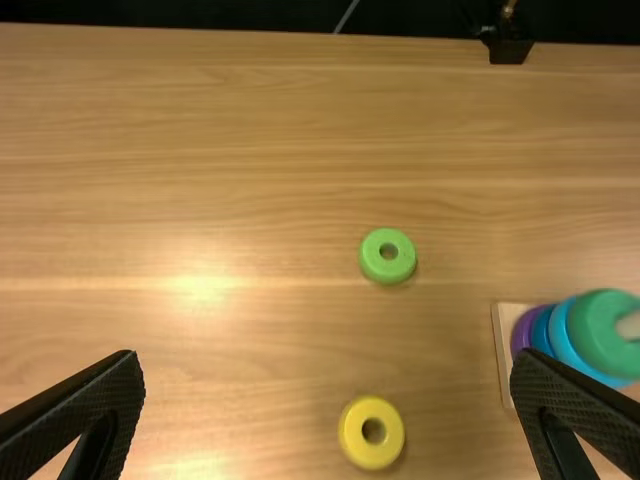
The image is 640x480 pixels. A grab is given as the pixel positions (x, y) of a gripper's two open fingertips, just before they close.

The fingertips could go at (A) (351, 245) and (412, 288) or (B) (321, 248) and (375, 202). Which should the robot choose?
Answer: A

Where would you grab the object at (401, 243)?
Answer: [[350, 243], [422, 276]]

